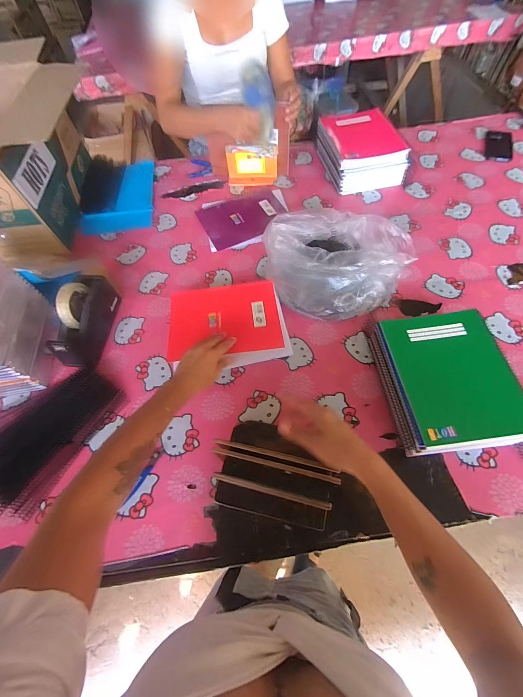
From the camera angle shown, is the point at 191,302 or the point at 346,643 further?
the point at 191,302

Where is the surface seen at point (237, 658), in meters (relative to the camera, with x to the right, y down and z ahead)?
(-0.019, 0.248, 0.237)

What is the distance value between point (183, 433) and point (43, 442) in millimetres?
292

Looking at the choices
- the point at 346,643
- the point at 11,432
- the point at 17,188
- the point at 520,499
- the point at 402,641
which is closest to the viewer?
the point at 346,643

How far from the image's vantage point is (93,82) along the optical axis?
164.8cm

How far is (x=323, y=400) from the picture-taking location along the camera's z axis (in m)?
0.619

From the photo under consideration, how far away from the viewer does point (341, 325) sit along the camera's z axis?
70.6 centimetres

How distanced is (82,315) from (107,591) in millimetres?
1228

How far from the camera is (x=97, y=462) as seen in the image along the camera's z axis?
36.3 centimetres

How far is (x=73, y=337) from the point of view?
0.659 meters

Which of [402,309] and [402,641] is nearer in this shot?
[402,309]

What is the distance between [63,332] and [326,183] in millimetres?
898

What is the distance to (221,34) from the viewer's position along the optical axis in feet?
2.841

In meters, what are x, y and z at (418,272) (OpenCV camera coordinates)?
(0.404, -0.196, 0.763)

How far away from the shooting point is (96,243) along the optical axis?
0.923m

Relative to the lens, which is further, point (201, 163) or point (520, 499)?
point (201, 163)

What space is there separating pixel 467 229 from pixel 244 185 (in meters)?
0.695

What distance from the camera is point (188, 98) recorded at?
102.0 cm

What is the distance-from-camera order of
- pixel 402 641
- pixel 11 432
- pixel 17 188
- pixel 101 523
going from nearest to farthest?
pixel 101 523, pixel 11 432, pixel 17 188, pixel 402 641

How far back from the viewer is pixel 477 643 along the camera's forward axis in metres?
0.294

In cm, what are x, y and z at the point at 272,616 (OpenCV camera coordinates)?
(1.1, 25.5, 28.2)

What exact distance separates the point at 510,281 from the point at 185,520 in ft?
2.990

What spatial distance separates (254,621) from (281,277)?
0.589 metres
